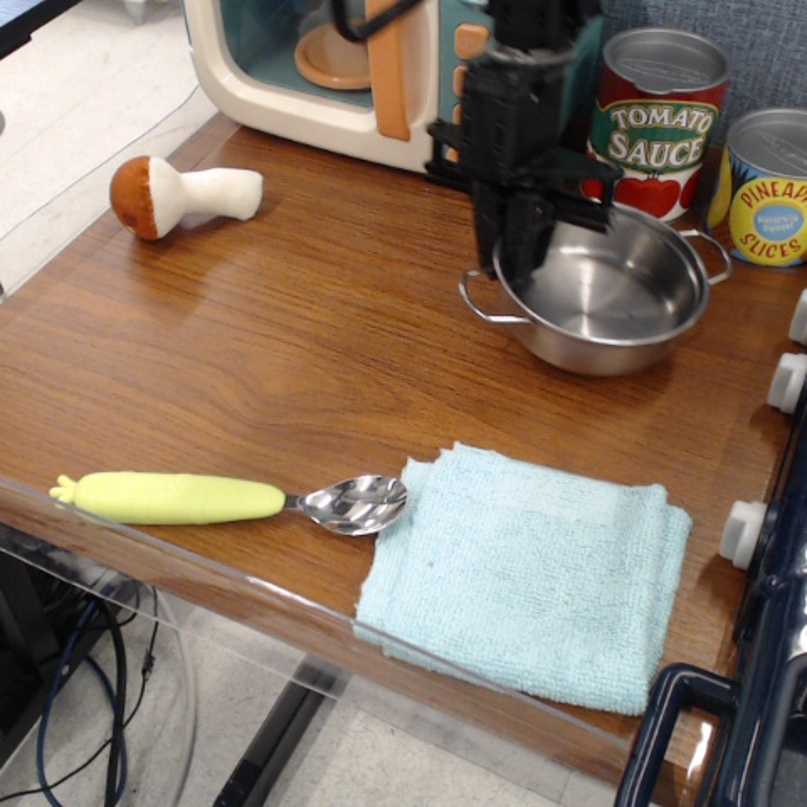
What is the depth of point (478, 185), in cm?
48.1
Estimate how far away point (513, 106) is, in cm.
42.8
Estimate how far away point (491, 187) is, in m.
0.478
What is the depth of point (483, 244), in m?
0.496
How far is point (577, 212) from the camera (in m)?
0.467
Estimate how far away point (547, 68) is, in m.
0.435
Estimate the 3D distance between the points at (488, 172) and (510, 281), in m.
0.066
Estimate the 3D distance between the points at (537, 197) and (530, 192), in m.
0.004
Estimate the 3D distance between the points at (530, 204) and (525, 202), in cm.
0.3
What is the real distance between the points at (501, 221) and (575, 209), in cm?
4.4
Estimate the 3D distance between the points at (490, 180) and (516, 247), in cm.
3.4
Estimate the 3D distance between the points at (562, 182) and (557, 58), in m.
0.062
